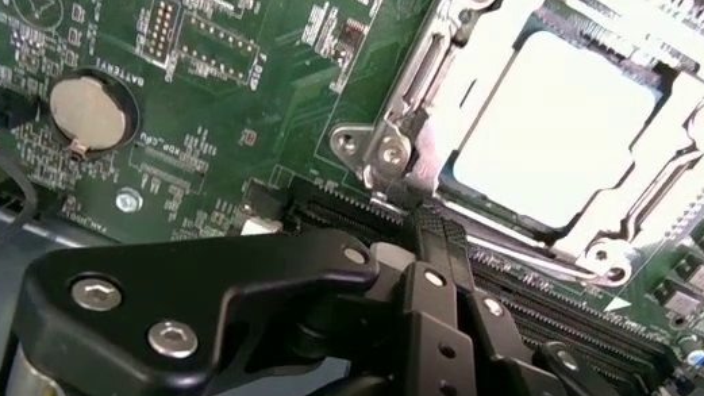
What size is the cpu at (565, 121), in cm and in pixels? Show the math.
Real span ≈ 4.4 cm
Opposite edges: (512, 210), (605, 57)
Span in pixels = sqrt((605 - 512)^2 + (210 - 57)^2) = 179 px
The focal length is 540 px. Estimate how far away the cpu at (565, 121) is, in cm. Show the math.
Depth = focal length * real span / span in pixels = 540 * 4.4 / 179 = 13.3 cm
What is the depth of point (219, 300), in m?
0.082
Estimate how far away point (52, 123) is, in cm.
15.0
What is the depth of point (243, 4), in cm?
13.3
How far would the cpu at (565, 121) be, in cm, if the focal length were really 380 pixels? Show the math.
Depth = focal length * real span / span in pixels = 380 * 4.4 / 179 = 9.3 cm
